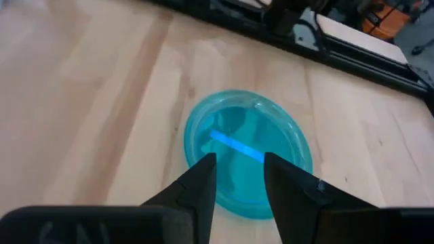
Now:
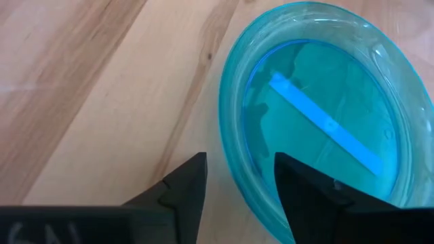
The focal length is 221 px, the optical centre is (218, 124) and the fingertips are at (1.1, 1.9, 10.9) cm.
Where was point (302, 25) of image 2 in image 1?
[222, 101]
